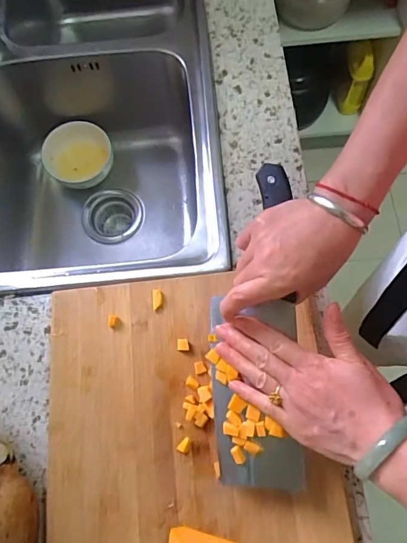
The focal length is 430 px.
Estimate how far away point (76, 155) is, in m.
0.760
